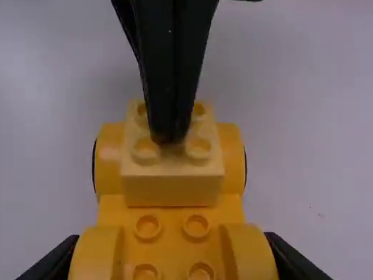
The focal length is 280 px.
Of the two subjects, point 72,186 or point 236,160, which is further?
point 72,186

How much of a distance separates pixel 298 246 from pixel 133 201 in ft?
0.228

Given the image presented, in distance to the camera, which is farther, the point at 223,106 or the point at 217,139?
the point at 223,106

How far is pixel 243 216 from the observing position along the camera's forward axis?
0.099 metres

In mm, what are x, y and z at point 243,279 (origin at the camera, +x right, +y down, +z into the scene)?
(15, 37, 73)

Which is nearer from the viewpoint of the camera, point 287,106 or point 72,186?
point 72,186

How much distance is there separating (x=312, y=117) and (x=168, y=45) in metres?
0.126

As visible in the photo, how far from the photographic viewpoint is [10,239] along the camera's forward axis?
0.350 ft

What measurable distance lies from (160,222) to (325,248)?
0.229 ft

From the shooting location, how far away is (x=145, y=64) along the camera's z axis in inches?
2.89

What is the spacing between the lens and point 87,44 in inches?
8.59

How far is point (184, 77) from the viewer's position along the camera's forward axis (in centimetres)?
7.5

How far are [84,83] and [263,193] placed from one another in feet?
0.430

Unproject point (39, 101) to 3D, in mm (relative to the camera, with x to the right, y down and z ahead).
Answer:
(-91, -24, 167)

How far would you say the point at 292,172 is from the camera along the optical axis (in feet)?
0.457

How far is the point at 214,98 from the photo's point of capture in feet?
0.583

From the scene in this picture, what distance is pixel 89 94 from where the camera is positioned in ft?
0.572
